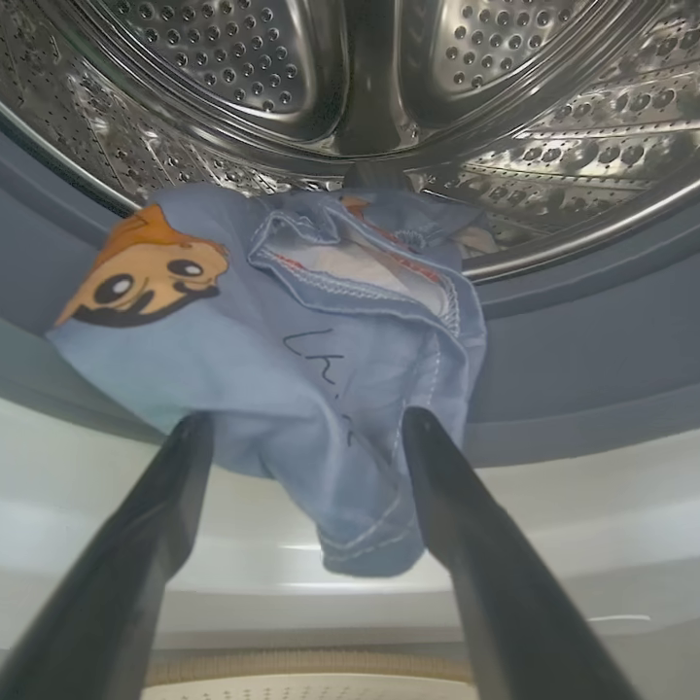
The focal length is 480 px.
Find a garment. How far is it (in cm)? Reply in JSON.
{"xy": [210, 336], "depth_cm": 10.1}
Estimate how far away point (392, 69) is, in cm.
42.0
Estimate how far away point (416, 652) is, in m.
0.273
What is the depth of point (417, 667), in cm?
26.1
